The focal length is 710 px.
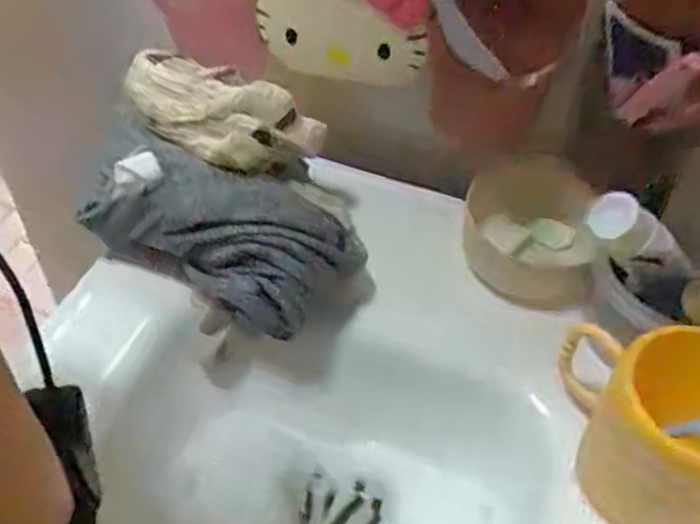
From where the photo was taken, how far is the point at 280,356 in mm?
521

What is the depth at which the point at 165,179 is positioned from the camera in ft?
1.584

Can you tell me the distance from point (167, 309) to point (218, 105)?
0.153 m

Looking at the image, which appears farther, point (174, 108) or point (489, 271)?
point (489, 271)

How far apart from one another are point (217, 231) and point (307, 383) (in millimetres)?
134

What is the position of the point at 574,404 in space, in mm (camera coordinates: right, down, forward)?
(149, 94, 474)

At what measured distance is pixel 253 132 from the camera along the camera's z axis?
0.479 meters

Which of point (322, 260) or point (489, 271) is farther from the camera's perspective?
point (489, 271)

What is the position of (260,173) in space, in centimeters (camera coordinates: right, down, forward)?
(-5.9, -5.8, 47.0)

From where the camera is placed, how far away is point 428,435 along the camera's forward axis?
0.516 m

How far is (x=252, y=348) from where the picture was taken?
1.704 ft

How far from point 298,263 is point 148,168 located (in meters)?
0.123

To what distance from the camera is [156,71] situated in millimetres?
494

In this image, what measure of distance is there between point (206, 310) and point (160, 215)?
0.254 ft

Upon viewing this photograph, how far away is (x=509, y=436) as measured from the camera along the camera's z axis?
498 millimetres

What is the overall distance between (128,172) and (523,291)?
29.6 cm

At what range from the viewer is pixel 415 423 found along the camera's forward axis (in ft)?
1.693

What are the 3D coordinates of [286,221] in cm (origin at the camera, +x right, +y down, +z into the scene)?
(-4.1, -2.6, 46.7)

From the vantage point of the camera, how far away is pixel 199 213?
1.549 ft

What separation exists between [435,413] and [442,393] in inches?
0.67
